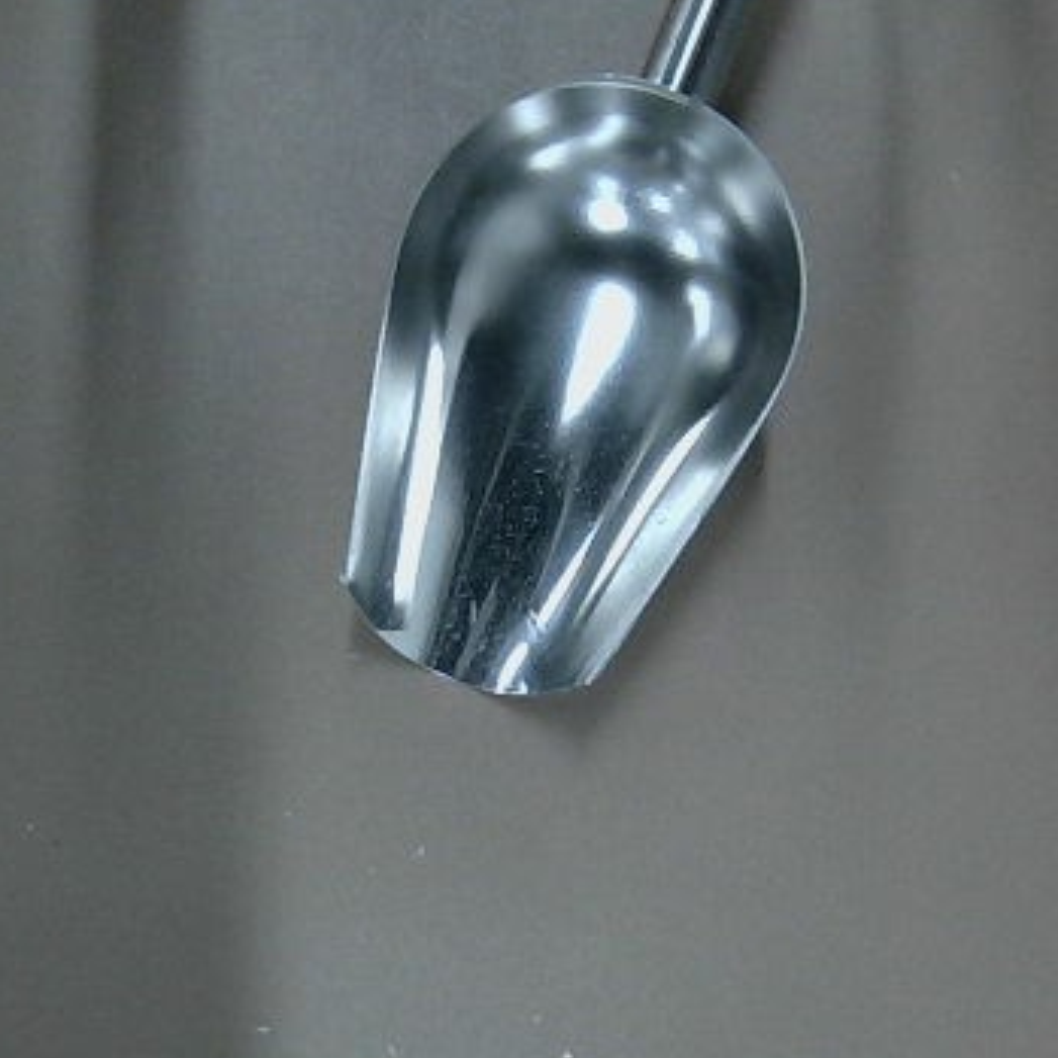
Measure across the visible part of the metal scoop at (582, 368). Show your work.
Real size: about 15.1 cm
Opposite edges: (518, 694), (640, 81)
Size in the image = sqrt((640 - 518)^2 + (694 - 81)^2) = 625 px
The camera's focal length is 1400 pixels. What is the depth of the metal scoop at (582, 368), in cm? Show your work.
Distance from the camera = focal length * real size / size in the image = 1400 * 15.1 / 625 = 33.8 cm
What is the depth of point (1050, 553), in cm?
38.1
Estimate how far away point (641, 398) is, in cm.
34.9
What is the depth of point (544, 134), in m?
0.336
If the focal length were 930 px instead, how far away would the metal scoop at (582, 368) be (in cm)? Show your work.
Distance from the camera = focal length * real size / size in the image = 930 * 15.1 / 625 = 22.5 cm
